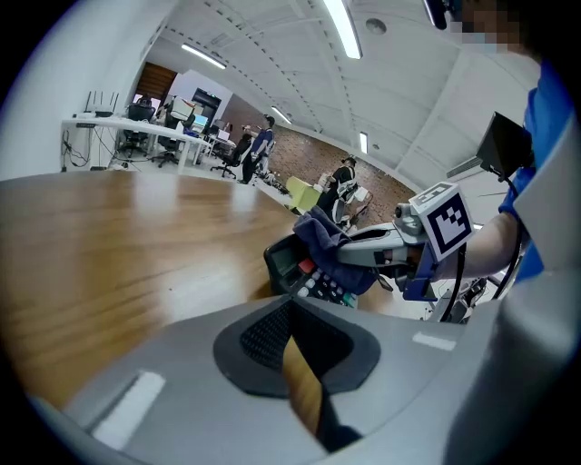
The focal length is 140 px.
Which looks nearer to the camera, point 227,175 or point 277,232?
point 277,232

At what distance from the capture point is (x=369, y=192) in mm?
4129

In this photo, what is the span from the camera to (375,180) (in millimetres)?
4042

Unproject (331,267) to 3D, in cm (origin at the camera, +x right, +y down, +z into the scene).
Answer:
(6.3, 5.5, 18.8)

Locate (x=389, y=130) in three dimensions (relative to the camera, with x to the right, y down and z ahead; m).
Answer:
(2.402, -2.338, 2.342)

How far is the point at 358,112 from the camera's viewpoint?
7.965ft

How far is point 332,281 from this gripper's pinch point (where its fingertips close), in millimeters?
94

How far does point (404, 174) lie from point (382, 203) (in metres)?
1.313

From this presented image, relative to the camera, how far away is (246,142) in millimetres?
2747

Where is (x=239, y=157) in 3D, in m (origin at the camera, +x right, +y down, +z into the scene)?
(-1.135, -1.685, 2.884)

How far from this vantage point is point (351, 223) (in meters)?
4.314

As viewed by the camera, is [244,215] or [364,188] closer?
[244,215]

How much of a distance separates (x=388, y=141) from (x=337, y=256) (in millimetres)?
4408

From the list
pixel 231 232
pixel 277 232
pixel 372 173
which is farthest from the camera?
pixel 372 173

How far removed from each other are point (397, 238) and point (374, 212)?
4.854 meters

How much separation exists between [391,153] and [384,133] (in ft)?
3.260

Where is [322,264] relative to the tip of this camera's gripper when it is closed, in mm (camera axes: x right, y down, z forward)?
(41, -3, 77)

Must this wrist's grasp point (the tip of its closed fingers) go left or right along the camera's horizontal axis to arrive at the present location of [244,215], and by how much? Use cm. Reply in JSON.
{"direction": "left", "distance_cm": 10.4}

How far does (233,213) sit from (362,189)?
4.701 m

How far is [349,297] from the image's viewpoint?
0.179m

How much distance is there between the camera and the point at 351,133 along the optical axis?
341.7 cm

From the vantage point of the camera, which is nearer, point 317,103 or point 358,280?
point 358,280

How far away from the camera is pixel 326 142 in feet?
15.016

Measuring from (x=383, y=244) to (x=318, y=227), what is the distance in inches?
3.53

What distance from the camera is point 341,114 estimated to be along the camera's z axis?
2.920 metres

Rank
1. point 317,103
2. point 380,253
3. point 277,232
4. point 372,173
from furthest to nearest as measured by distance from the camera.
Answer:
1. point 372,173
2. point 317,103
3. point 277,232
4. point 380,253
